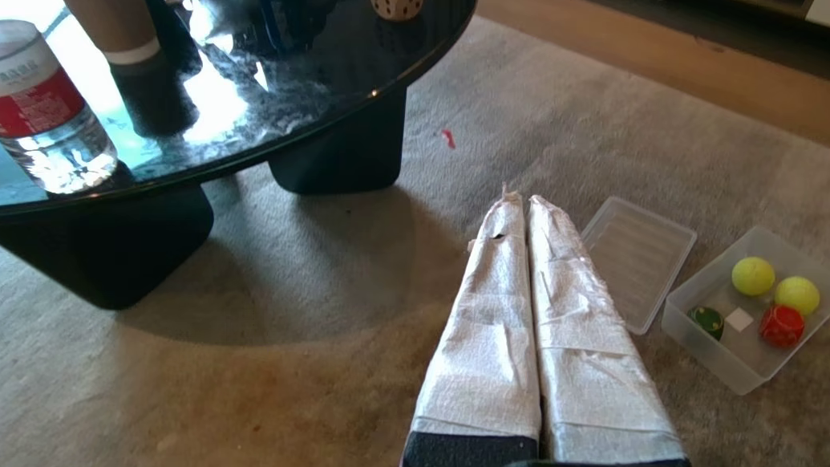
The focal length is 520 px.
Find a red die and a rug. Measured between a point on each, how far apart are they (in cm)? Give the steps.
Red die: pixel (782, 326), depth: about 80.1 cm
Rug: pixel (240, 383), depth: about 78.6 cm
Difference across the image: about 83.4 cm
Depth difference = 80.1 - 78.6 = 1.5 cm
Straight-line distance = sqrt(difference across the image^2 + depth difference^2) = sqrt(83.4^2 + 1.5^2) = 83.4 cm
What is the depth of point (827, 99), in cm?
130.8
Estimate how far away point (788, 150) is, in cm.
115.9
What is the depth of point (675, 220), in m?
1.013
